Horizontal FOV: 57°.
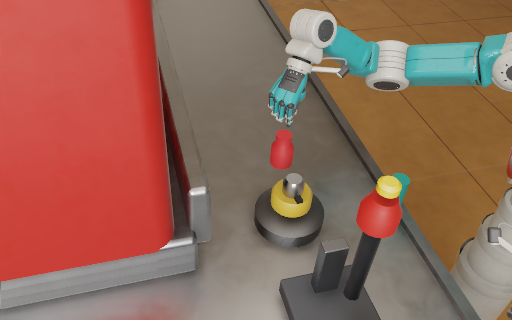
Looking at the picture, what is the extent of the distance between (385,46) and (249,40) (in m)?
0.501

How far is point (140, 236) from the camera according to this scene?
649mm

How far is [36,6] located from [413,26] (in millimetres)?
3176

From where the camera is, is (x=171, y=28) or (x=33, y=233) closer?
(x=33, y=233)

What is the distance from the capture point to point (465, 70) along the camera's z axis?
0.817 m

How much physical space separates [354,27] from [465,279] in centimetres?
235.3

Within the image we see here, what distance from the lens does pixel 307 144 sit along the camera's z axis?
0.984 meters

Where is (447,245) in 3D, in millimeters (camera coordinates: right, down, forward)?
(747, 333, 1850)

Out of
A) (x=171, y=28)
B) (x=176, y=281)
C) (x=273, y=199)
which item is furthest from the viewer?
(x=171, y=28)

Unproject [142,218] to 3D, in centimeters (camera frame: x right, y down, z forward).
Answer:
(-15.0, 7.7, 62.6)

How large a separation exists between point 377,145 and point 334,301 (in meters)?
1.681

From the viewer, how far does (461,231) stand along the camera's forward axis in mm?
1907

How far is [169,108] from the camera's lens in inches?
31.00

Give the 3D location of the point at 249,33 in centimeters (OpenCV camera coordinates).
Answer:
(-1.8, -35.2, 132.1)

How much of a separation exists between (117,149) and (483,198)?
190.2 cm

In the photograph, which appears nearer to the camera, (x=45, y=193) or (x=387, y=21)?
(x=45, y=193)

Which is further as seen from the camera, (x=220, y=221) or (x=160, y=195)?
(x=220, y=221)

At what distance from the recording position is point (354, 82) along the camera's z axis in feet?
8.761

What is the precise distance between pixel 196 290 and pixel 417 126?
1.947 metres

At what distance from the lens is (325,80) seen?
2.669 meters

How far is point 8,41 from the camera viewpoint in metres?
0.424

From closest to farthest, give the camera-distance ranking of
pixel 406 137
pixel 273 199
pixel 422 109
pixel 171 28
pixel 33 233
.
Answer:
pixel 33 233 < pixel 273 199 < pixel 171 28 < pixel 406 137 < pixel 422 109

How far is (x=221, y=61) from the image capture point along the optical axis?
1.205 metres
